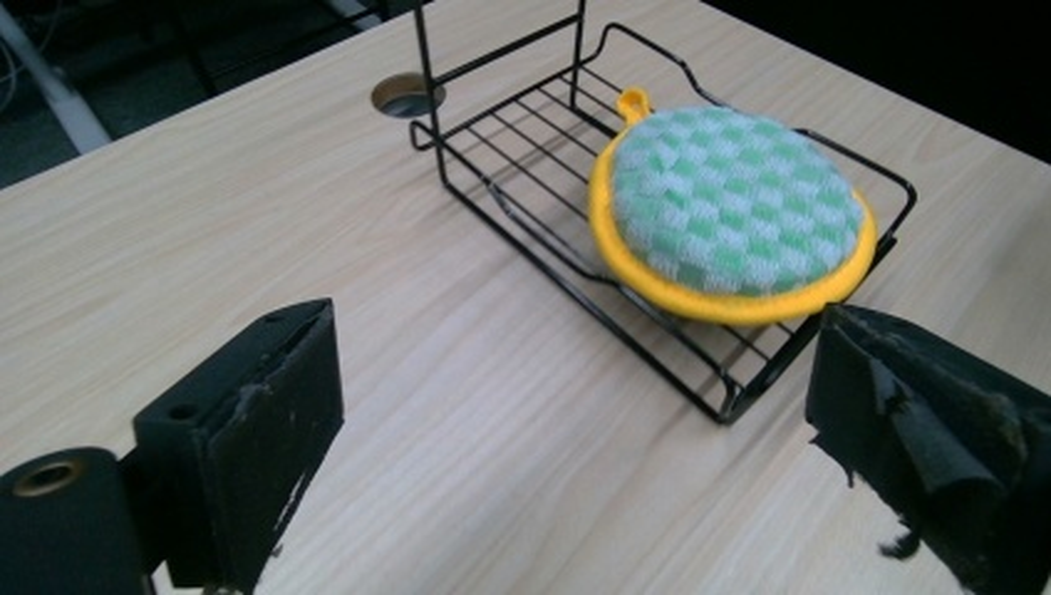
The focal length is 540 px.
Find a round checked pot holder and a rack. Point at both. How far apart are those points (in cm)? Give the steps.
Round checked pot holder: pixel (732, 216), depth ≈ 21.2 cm
Rack: pixel (516, 154), depth ≈ 32.4 cm
Difference in the image plane ≈ 10.2 cm
Depth difference = 32.4 - 21.2 = 11.2 cm
Distance = √(difference in the image plane² + depth difference²) = √(10.2² + 11.2²) = 15.1 cm
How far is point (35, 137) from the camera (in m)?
1.257
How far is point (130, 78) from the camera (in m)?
1.384
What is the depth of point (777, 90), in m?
0.367
